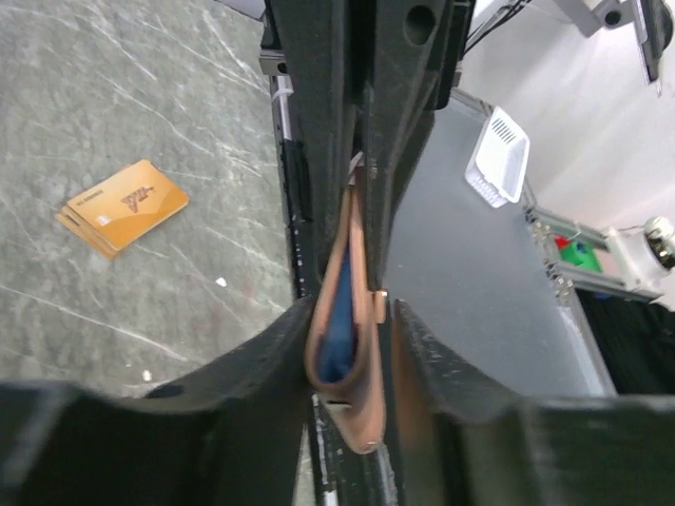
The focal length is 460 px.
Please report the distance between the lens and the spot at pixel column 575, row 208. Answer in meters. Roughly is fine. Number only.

1.96

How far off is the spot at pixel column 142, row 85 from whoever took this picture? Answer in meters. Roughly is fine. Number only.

0.49

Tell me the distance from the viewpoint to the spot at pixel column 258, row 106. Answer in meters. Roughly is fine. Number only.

0.58

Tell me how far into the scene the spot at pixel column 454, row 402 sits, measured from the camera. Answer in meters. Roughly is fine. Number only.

0.07

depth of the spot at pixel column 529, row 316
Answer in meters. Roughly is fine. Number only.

0.69

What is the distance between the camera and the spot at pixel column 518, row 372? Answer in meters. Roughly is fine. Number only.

0.60

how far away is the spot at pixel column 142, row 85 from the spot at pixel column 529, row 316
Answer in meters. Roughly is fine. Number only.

0.61

